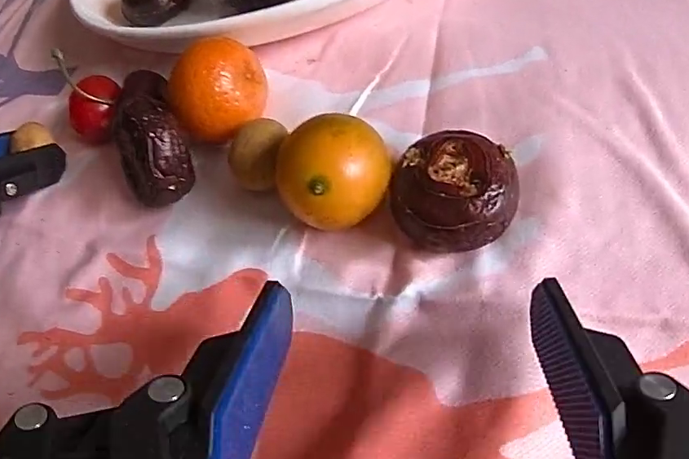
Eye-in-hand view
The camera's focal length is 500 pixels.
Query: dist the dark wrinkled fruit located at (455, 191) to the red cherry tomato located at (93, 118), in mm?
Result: 158mm
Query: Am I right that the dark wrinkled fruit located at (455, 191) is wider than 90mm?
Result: No
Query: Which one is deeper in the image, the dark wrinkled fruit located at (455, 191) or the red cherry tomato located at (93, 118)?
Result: The red cherry tomato
